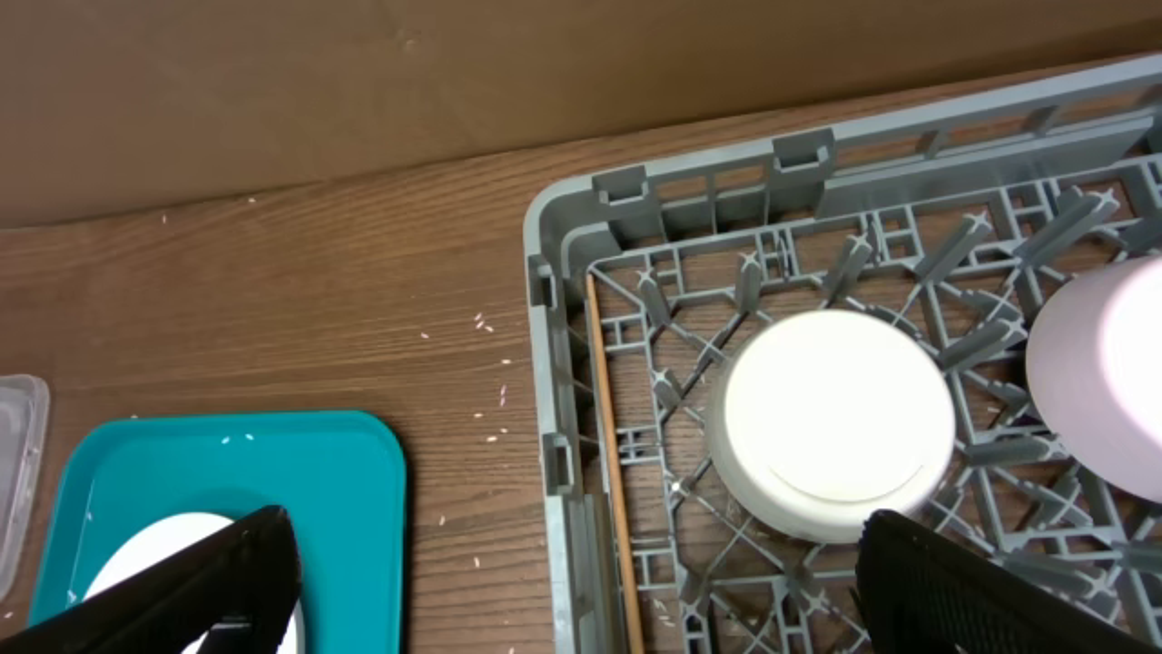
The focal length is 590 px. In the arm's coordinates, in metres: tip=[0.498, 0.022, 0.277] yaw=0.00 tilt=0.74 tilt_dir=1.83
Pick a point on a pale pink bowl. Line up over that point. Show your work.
Pale pink bowl: pixel (1106, 373)
Going straight down, the gripper lands at: (680, 507)
Error right in the picture ≈ 0.186 m
Error up in the picture ≈ 0.057 m
Picture right, in the arm's axes = (cos(yaw), sin(yaw)) = (cos(0.00), sin(0.00)) = (1.000, 0.000)
Picture up, in the arm's axes = (-sin(yaw), cos(yaw)) = (0.000, 1.000)
Move = error right × picture right + error up × picture up = 0.186 × (1.000, 0.000) + 0.057 × (0.000, 1.000) = (0.186, 0.057) m
Goal = tip + move = (0.498, 0.022) + (0.186, 0.057) = (0.684, 0.079) m
Distance to move = √(0.186² + 0.057²) = 0.195 m
Lined up to begin with (within 0.02 m)? 0.195 ≥ 0.02, so no
